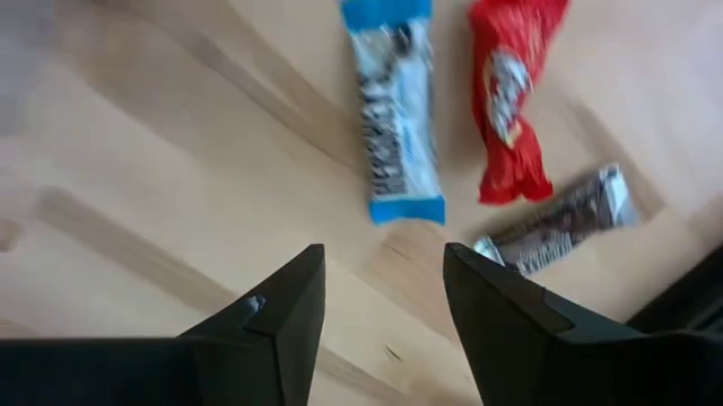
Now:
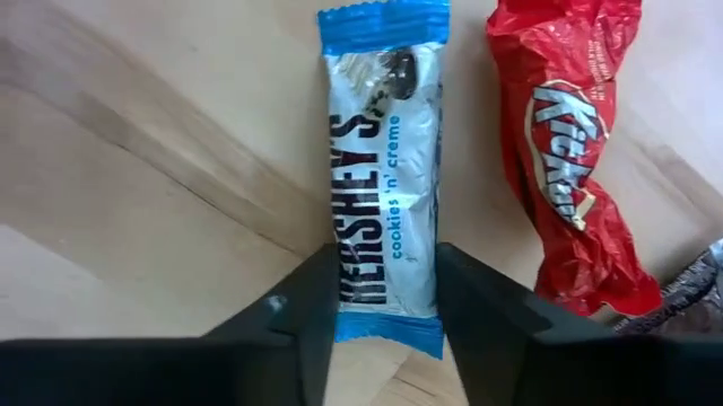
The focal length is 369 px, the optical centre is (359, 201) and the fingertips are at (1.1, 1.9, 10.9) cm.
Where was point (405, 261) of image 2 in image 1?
[415, 163]
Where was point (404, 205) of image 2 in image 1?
[412, 129]
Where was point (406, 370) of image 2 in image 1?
[391, 239]
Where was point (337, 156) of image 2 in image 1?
[364, 100]
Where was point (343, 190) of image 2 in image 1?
[370, 121]
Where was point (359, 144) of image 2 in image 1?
[379, 91]
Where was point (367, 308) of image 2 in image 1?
[394, 196]
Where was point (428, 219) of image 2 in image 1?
[427, 137]
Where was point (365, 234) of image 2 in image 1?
[387, 148]
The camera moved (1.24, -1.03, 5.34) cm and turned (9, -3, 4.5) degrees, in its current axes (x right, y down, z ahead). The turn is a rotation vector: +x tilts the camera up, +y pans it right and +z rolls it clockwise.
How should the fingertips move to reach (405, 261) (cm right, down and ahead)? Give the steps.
Match in image 1: (415, 163)
Lens distortion: small
With the camera's turn undone = (415, 163) rotated by (-9, 3, -4.5) degrees = (434, 216)
Disparity in y = 216 - 261 = -45 px
Pixels from centre = 216 - 201 = 15 px
Depth = (focal length · move down - pixels from centre · move ahead) / disparity = (369 · (-1.03) - 15 · 5.34) / (-45) = (-380.07 - 80.1) / (-45) = -460.17 / (-45) = 10.2 cm
Right of the camera = (x - centre x) · depth / focal length = (405 - 359) · 10.2 / 369 = 1.3 cm
Down from the camera = (y - centre y) · depth / focal length = (261 - 201) · 10.2 / 369 = 1.7 cm
From the fingertips = (right, down, depth) - fingertips = (1.3, 1.7, 10.2) - (1.1, 1.9, 10.9) = (0.2, -0.2, -0.7) cm
Between the fingers? yes
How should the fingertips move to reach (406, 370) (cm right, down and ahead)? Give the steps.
Match in image 1: (391, 239)
Lens distortion: small
With the camera's turn undone = (391, 239) rotated by (-9, 3, -4.5) degrees = (417, 296)
Disparity in y = 296 - 370 = -74 px
Pixels from centre = 296 - 201 = 95 px
Depth = (focal length · move down - pixels from centre · move ahead) / disparity = (369 · (-1.03) - 95 · 5.34) / (-74) = (-380.07 - 507.3) / (-74) = -887.37 / (-74) = 12.0 cm
Right of the camera = (x - centre x) · depth / focal length = (406 - 359) · 12.0 / 369 = 1.5 cm
Down from the camera = (y - centre y) · depth / focal length = (370 - 201) · 12.0 / 369 = 5.5 cm
From the fingertips = (right, down, depth) - fingertips = (1.5, 5.5, 12.0) - (1.1, 1.9, 10.9) = (0.4, 3.6, 1.1) cm
Between the fingers? no
